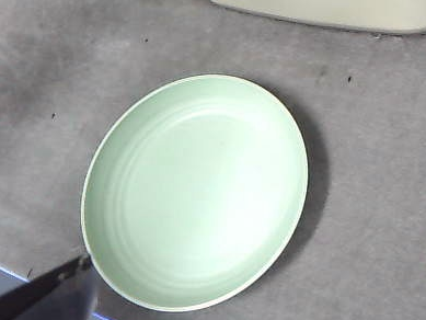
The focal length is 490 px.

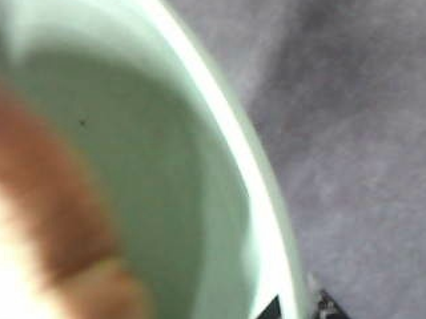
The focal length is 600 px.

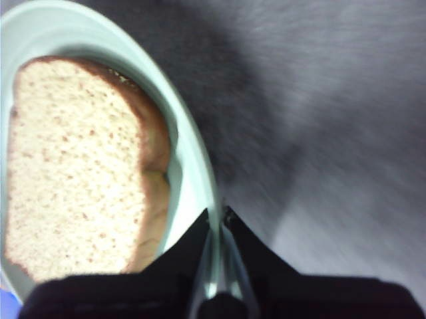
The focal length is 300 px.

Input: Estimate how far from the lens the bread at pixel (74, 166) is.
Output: Close to 162 millimeters.
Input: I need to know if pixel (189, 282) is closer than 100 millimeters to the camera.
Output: yes
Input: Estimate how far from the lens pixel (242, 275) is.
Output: 81 millimeters or so.
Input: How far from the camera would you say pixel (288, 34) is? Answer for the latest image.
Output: Estimated at 128 millimeters.
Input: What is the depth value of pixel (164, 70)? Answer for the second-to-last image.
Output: Approximately 159 millimeters.
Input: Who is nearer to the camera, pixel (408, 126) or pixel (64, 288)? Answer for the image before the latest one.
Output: Pixel (64, 288).
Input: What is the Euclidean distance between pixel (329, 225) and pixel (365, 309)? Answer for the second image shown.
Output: About 45 millimeters apart.
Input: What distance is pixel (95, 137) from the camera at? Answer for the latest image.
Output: Roughly 152 millimeters.
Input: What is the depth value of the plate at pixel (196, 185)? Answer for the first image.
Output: Estimated at 420 millimeters.
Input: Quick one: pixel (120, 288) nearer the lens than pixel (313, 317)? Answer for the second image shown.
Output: no
